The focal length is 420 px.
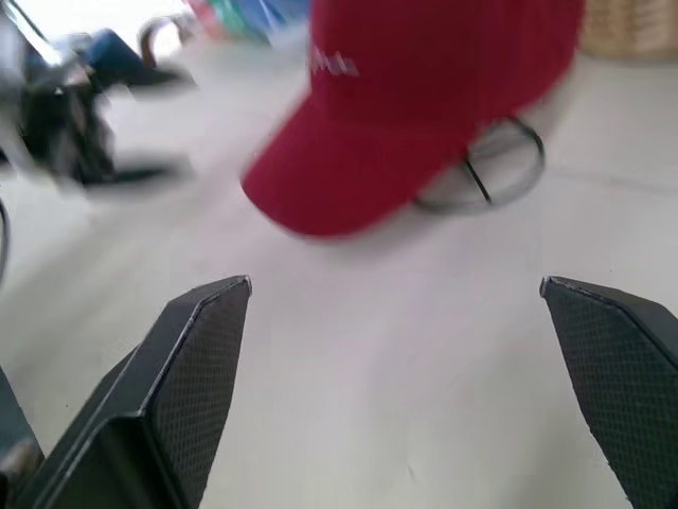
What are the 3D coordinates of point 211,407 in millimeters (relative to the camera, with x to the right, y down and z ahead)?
(-21, 27, 73)

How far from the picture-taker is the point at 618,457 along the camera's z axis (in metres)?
0.072

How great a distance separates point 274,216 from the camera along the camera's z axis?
296mm

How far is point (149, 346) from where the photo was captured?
6.5cm

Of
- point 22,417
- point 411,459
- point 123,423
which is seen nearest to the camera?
point 123,423

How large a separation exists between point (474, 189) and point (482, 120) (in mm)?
88

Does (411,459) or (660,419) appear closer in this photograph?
(660,419)

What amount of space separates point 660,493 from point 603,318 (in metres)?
0.028

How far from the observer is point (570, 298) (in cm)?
8.8

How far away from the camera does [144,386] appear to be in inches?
2.21

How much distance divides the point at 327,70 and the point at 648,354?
0.821 feet

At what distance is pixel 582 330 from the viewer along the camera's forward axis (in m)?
0.084

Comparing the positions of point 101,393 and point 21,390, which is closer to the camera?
point 101,393

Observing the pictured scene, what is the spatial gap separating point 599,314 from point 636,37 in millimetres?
415

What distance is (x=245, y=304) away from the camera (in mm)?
96

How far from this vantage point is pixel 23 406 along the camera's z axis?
35.5 cm

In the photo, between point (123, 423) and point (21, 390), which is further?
point (21, 390)

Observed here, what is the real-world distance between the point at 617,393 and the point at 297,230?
23.0 centimetres

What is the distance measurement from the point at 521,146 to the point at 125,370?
36.4 centimetres

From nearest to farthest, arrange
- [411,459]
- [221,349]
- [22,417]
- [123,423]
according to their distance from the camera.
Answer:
[123,423], [221,349], [411,459], [22,417]

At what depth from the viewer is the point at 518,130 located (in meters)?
0.366

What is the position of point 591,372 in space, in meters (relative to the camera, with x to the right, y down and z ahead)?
(0.050, 0.023, 0.081)

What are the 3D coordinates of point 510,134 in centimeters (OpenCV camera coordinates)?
(15.4, -10.4, 36.7)
